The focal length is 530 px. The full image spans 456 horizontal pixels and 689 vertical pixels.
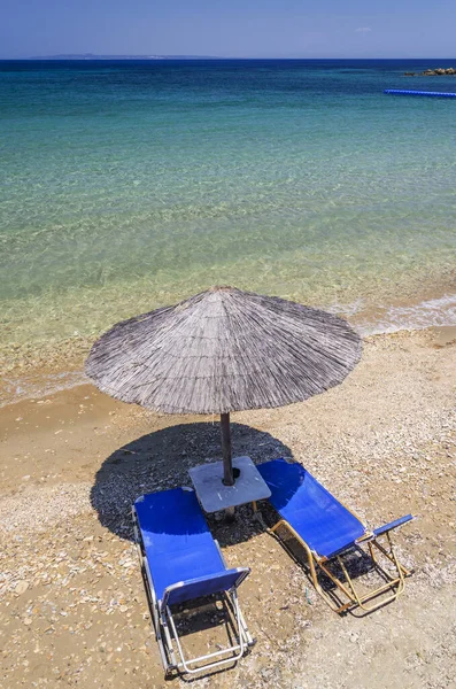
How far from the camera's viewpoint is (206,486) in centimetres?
633

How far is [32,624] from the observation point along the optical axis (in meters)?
5.25

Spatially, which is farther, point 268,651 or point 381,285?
point 381,285

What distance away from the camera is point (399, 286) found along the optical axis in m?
13.5

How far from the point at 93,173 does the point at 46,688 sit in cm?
2053

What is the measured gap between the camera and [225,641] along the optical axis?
16.7 ft

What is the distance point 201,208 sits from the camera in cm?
1855

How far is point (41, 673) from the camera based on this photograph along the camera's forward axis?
190 inches

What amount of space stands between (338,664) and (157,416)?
476 centimetres

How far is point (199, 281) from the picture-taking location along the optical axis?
13555mm

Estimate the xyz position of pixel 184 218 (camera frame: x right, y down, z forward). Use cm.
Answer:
(-145, -417, 1759)

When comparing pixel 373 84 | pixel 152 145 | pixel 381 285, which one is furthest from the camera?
pixel 373 84

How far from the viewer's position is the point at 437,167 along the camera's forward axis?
24266 mm

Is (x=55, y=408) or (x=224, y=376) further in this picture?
(x=55, y=408)

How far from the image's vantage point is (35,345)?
10914 mm

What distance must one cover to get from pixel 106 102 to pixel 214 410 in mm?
46743

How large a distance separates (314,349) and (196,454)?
2.84 meters

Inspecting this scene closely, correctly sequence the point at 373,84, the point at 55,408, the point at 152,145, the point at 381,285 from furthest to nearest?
the point at 373,84
the point at 152,145
the point at 381,285
the point at 55,408

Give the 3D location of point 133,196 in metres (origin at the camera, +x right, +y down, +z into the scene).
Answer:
(-3.47, -5.44, 19.58)

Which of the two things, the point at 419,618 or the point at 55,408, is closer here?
the point at 419,618

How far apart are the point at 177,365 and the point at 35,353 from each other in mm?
6219

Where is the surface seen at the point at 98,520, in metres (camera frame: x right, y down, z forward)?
(-1.58, 2.15, 6.48)

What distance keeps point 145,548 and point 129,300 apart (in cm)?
789
